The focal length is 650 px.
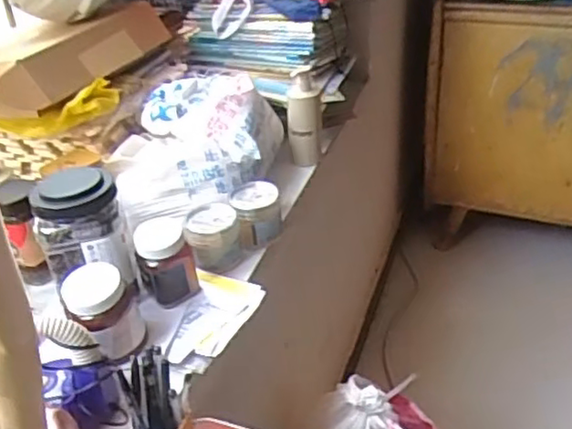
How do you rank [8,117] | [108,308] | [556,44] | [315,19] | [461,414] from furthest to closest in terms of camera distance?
[461,414] > [556,44] > [315,19] > [8,117] > [108,308]

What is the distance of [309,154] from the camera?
125.2 cm

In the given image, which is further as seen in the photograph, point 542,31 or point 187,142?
point 542,31

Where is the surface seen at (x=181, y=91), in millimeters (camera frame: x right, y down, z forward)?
(-180, -211, 1111)

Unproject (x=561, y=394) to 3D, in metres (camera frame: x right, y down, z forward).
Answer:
(0.867, 0.568, 2.095)

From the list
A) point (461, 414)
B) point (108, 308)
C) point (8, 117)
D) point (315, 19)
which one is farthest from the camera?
point (461, 414)

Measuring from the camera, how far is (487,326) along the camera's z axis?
2.200 m

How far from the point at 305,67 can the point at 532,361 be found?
4.503 ft

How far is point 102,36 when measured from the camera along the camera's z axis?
1111mm

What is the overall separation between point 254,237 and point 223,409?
1.309 metres

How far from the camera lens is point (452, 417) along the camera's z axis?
2.123 metres

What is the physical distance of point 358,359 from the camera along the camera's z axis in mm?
2218

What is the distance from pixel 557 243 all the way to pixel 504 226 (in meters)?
0.177

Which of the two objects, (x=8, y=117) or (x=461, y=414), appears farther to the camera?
(x=461, y=414)

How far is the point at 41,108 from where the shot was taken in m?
1.017

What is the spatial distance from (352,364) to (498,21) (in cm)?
117.1

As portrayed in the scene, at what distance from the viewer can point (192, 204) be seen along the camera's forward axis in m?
1.034

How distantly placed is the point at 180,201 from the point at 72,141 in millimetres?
226

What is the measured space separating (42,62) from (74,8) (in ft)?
0.708

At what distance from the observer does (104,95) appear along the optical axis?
1.064m

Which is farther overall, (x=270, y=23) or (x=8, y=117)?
(x=270, y=23)

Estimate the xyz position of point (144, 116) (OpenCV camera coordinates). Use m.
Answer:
(-0.244, -0.169, 1.112)

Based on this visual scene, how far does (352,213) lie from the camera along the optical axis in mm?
1961
